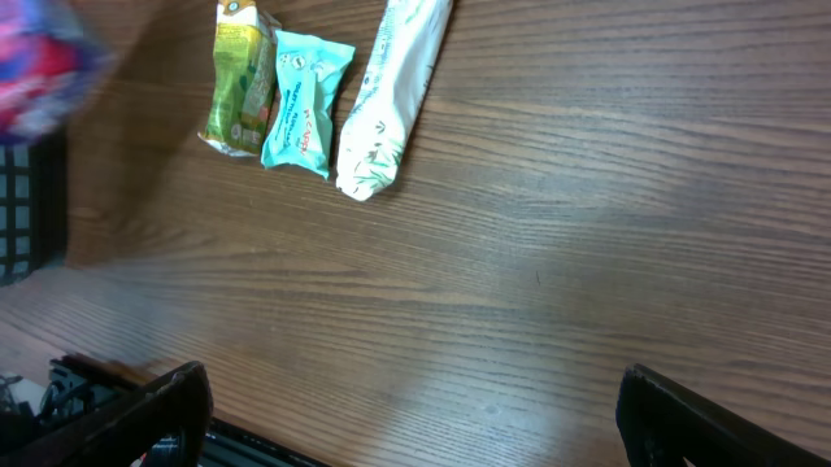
1. If the wrist camera rolled 180 degrees about its lens axis, on which side of the yellow-green packet near <247, 26> would the white squeeze tube appear, right or left?
left
2. After mirroring the image left-to-right, would the white squeeze tube sit to the left or right of the yellow-green packet near <247, 26>?
left
